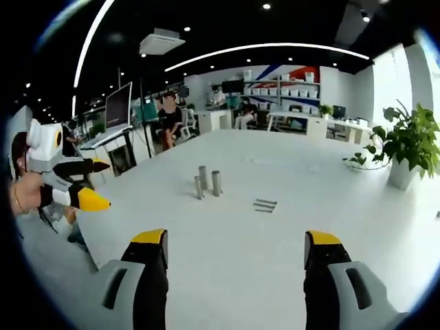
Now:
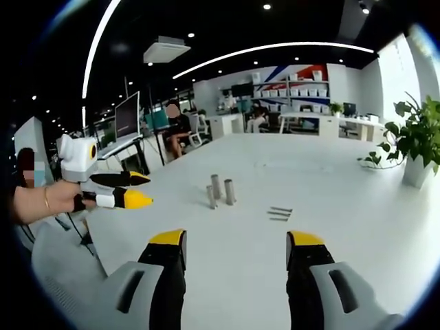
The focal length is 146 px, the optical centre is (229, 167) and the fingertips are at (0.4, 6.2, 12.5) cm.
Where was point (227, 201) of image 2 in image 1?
[214, 192]
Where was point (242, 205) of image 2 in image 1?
[228, 197]
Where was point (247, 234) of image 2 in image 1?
[233, 225]
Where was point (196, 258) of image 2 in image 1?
[183, 248]
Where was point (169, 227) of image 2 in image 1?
[153, 223]
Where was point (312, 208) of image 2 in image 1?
[297, 202]
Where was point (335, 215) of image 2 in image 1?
[319, 210]
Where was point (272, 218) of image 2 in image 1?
[258, 210]
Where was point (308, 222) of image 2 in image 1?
[292, 215]
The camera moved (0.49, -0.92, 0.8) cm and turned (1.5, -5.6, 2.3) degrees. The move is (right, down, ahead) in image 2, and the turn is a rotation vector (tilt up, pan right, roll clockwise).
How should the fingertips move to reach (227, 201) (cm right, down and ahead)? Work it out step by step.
In image 1: (214, 192)
Lens distortion: small
Corrected for the turn = (214, 192) rotated by (-1.5, 5.6, -2.3) degrees = (229, 196)
Disparity in y = 196 - 201 = -5 px, too small to triangulate
Depth ≈ 35.3 cm
Right of the camera = (x - centre x) * depth / focal length = (227 - 229) * 35.3 / 146 = -0.5 cm
Down from the camera = (y - centre y) * depth / focal length = (201 - 167) * 35.3 / 146 = 8.2 cm
Offset = (right, down, depth) - fingertips = (-0.5, 8.2, 35.3) - (0.4, 6.2, 12.5) = (-0.9, 2.0, 22.8) cm
Between the fingers? no
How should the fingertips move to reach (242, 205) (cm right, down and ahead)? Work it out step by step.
In image 1: (228, 197)
Lens distortion: small
Corrected for the turn = (228, 197) rotated by (-1.5, 5.6, -2.3) degrees = (244, 201)
Disparity in y = 201 - 205 = -4 px, too small to triangulate
Depth ≈ 34.6 cm
Right of the camera ≈ 3.1 cm
Down from the camera ≈ 9.4 cm
Offset = (right, down, depth) - fingertips = (3.1, 9.4, 34.6) - (0.4, 6.2, 12.5) = (2.7, 3.2, 22.1) cm
Between the fingers? no
